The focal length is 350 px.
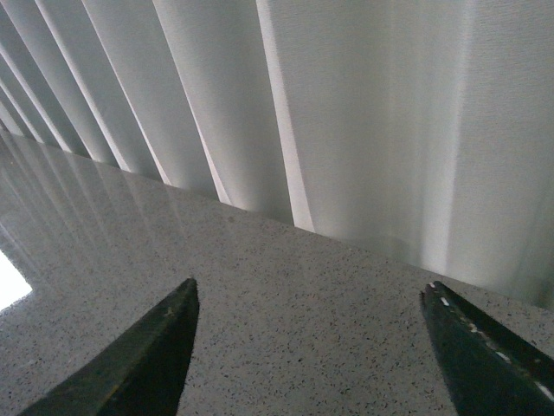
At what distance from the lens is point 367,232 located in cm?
42.8

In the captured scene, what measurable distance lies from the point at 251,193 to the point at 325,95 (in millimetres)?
207

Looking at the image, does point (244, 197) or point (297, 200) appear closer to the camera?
point (297, 200)

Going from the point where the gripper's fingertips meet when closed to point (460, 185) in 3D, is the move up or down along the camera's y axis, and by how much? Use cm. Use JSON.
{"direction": "up", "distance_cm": 4.4}

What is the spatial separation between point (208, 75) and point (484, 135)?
294 millimetres

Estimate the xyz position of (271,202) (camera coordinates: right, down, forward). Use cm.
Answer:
(-0.8, -1.4, 50.3)

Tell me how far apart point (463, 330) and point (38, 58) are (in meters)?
0.817

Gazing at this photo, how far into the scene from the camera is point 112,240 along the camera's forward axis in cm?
50.9

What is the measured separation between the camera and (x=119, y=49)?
46.4 cm

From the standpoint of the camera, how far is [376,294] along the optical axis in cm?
33.3

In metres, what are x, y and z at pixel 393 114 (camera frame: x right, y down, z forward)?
(0.114, -0.095, 0.336)

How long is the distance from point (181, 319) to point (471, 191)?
10.17 inches

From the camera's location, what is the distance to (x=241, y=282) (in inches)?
15.15

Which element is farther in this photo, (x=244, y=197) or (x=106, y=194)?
(x=106, y=194)

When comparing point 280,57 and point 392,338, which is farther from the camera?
point 280,57

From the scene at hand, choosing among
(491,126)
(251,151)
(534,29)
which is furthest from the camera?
(251,151)

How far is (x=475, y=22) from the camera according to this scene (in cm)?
20.0

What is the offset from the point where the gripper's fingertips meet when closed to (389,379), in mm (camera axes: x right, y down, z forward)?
(78, 105, 161)

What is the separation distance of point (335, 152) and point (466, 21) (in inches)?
7.15

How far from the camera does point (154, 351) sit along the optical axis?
74mm

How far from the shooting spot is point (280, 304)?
347mm

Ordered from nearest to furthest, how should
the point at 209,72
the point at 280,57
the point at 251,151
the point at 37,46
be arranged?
the point at 280,57, the point at 209,72, the point at 251,151, the point at 37,46

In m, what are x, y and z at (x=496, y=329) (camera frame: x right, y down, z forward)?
(0.048, 0.026, 0.074)

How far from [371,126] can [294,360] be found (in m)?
0.235

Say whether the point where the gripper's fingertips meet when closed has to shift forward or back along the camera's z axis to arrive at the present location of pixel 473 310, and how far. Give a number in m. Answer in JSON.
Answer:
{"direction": "back", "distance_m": 0.019}

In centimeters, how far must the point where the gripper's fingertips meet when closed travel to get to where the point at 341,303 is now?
24.7

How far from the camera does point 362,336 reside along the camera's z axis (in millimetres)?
297
